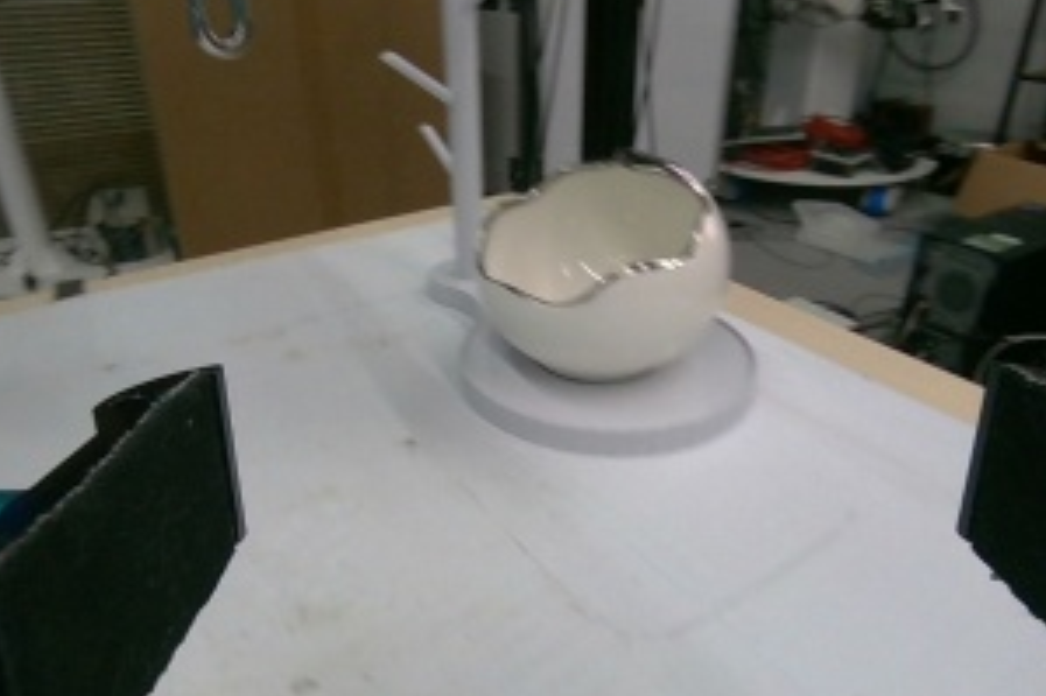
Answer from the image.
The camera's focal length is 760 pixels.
(1) The bowl: how wide? Say it as you would aloud.
Solution: thirteen centimetres
(2) Taking depth into account, what's the distance between the white branched stand at (659, 410) and the bowl at (585, 299)? Say it as you would aloud.
Solution: seven centimetres
(3) Please tell me the depth of the white branched stand at (659, 410) as seen from the camera. Say it as you would aloud.
Solution: thirty-eight centimetres
